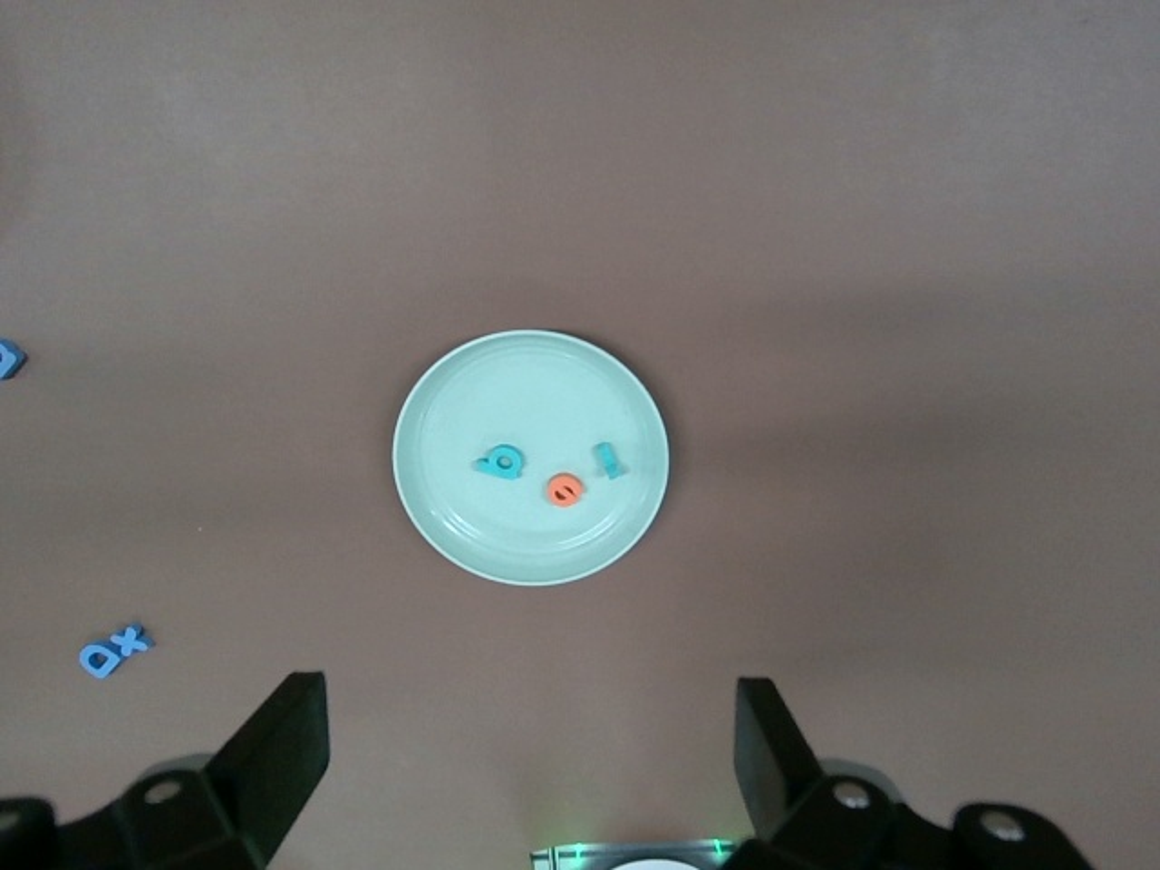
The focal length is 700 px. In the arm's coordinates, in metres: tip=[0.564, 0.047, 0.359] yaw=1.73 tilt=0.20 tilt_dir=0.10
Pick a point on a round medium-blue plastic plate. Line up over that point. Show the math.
Round medium-blue plastic plate: pixel (546, 394)
Spot straight below the gripper: (569, 366)
Error right in the image ≈ -0.017 m
Error up in the image ≈ -0.020 m
Image right, in the arm's axes = (cos(yaw), sin(yaw)) = (cos(1.73), sin(1.73)) = (-0.159, 0.987)
Image up, in the arm's axes = (-sin(yaw), cos(yaw)) = (-0.987, -0.159)
Move = error right × image right + error up × image up = -0.017 × (-0.159, 0.987) + (-0.020) × (-0.987, -0.159) = (0.022, -0.014) m
New position = tip + move = (0.564, 0.047) + (0.022, -0.014) = (0.586, 0.033) m
Distance to move = √(0.022² + (-0.014)²) = 0.026 m
Lined up before moving (within 0.02 m)? 0.026 ≥ 0.02, so no
